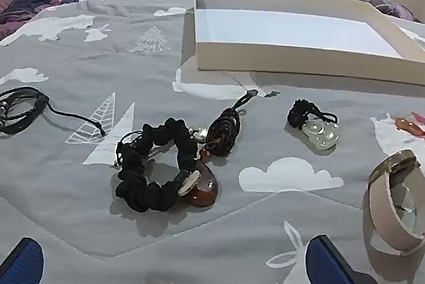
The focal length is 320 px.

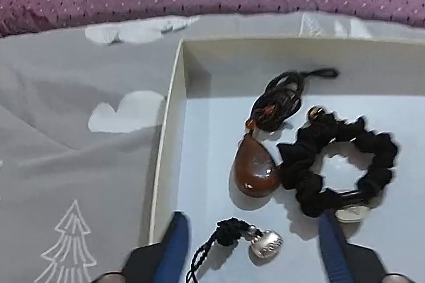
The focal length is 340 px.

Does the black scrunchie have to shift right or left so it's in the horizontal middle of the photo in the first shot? right
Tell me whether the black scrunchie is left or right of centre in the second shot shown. right
